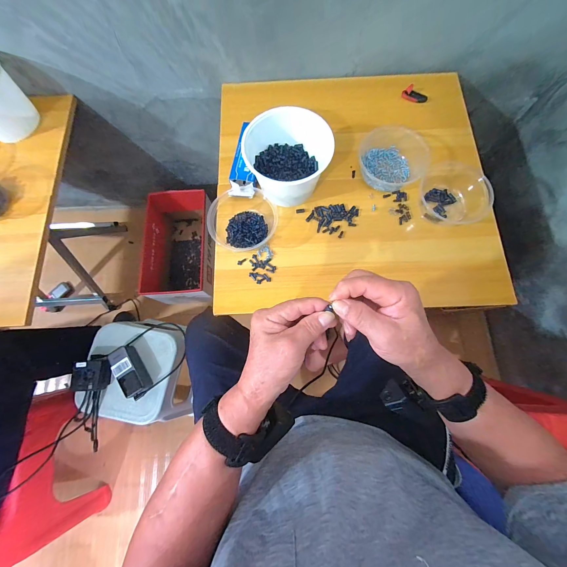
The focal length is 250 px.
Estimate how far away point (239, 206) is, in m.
0.491
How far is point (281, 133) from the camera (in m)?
0.458
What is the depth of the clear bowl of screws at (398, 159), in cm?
53.8
